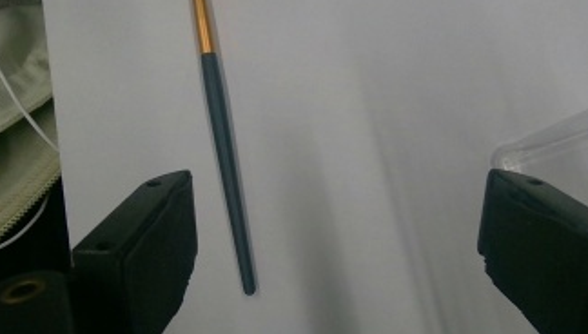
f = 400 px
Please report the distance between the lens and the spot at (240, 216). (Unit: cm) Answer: Around 17 centimeters.
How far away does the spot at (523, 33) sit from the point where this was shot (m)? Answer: The spot at (523, 33) sits about 0.18 meters away.
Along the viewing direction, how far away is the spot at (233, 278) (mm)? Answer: It's roughly 172 millimeters from the lens.
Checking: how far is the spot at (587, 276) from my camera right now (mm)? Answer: It's roughly 64 millimeters from the lens.
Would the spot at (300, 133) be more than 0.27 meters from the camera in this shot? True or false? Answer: False
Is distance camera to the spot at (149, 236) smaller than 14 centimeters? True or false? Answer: True
